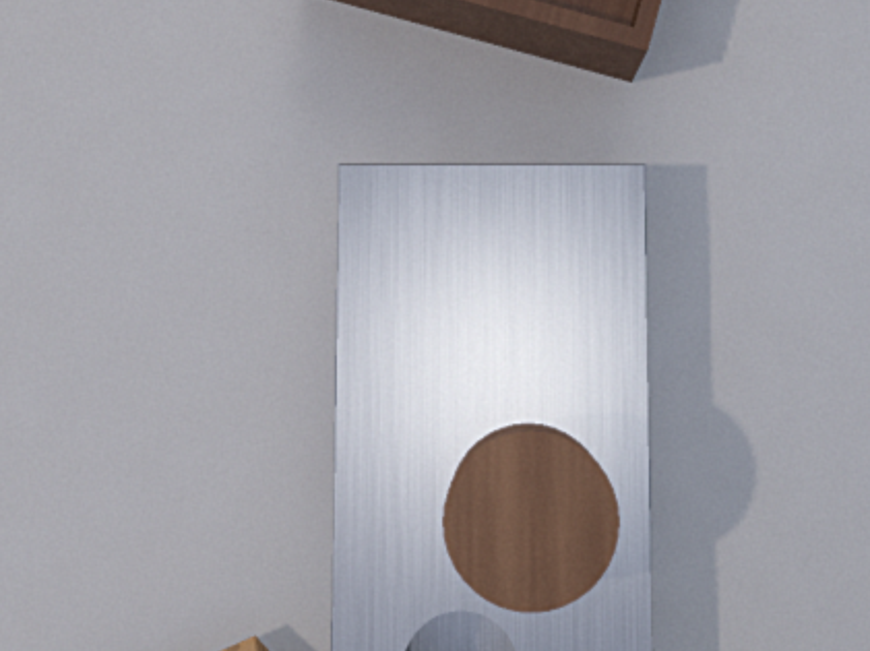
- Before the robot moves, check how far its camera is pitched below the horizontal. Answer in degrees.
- around 86°
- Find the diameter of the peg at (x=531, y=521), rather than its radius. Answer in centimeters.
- around 3.7 cm
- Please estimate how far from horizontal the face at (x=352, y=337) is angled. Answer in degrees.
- around 0°
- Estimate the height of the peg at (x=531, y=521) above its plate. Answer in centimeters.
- around 2.7 cm
